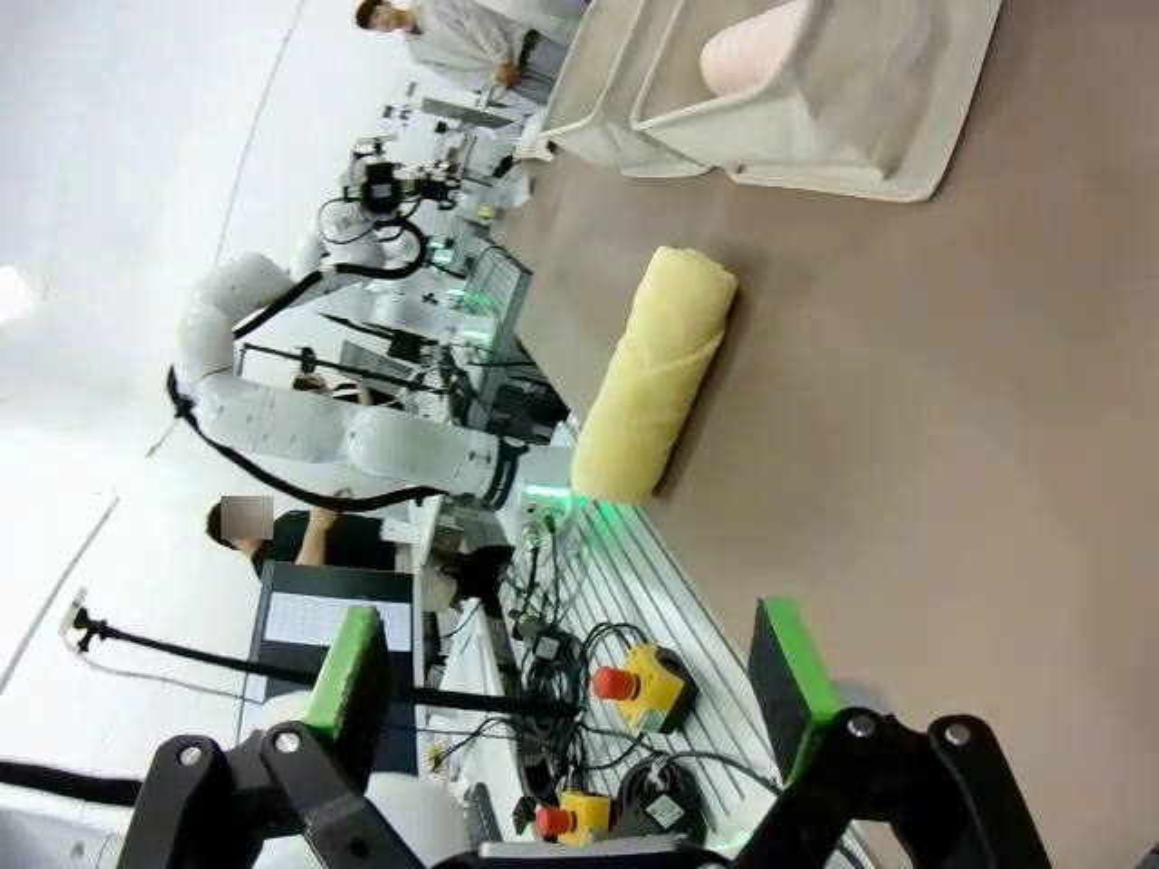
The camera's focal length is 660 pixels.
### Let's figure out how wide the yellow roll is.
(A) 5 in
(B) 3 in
B

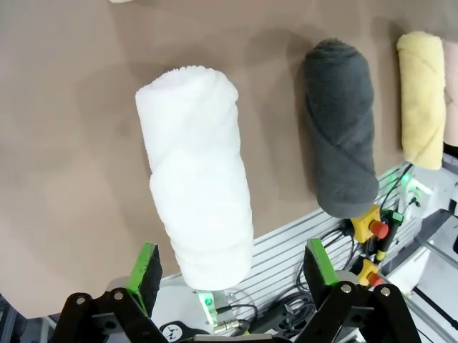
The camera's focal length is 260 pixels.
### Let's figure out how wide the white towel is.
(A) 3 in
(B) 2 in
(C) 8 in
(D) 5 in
A

